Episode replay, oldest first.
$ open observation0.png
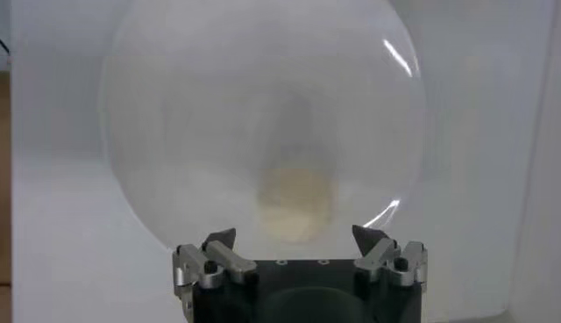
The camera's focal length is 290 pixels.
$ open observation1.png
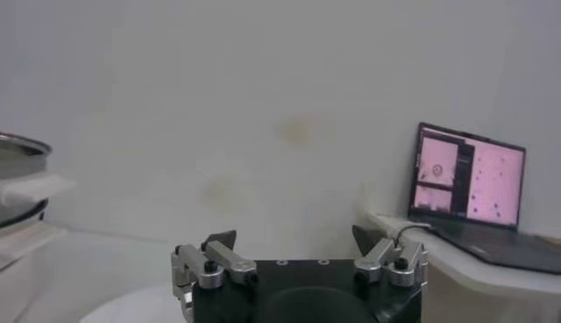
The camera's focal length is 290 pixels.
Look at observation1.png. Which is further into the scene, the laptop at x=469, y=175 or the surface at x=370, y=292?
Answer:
The laptop at x=469, y=175.
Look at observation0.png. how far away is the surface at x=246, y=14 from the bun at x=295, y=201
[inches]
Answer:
~7.3 in
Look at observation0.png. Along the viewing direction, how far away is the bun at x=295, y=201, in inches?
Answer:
Roughly 11.9 in from the viewpoint.
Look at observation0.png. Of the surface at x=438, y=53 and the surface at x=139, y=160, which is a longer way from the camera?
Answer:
It would be the surface at x=438, y=53.
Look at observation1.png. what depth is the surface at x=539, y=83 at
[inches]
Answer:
Close to 32.7 in.
